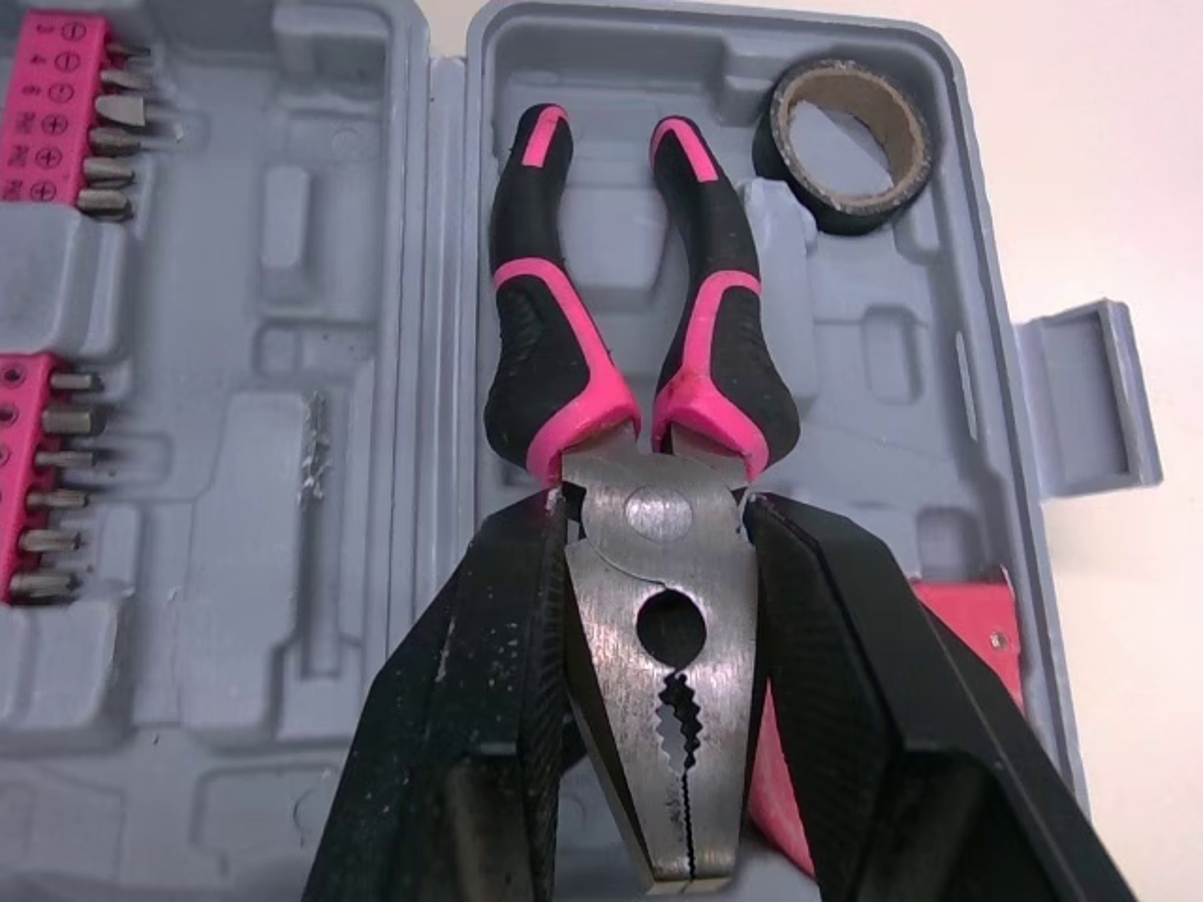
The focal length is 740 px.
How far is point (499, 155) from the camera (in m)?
0.17
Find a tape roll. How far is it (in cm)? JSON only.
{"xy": [788, 168], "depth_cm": 16.8}
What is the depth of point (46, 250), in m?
0.14
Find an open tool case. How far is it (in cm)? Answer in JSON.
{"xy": [282, 564], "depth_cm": 13.4}
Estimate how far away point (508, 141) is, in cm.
17.0
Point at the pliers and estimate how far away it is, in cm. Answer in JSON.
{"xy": [542, 356], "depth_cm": 11.2}
